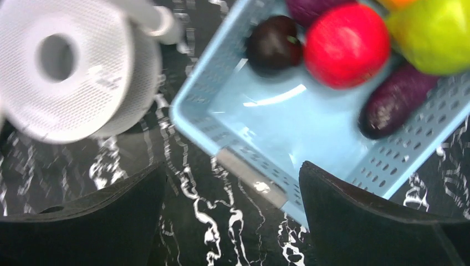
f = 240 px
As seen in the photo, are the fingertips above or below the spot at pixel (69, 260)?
above
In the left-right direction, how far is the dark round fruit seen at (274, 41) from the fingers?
right 42 mm
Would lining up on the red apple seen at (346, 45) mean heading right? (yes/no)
yes
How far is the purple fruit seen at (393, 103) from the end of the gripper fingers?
about 190 mm
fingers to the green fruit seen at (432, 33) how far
about 187 mm
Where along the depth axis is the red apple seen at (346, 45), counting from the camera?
about 212 mm
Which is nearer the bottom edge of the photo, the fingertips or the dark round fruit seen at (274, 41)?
the fingertips
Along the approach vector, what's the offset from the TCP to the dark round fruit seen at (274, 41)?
about 141 mm
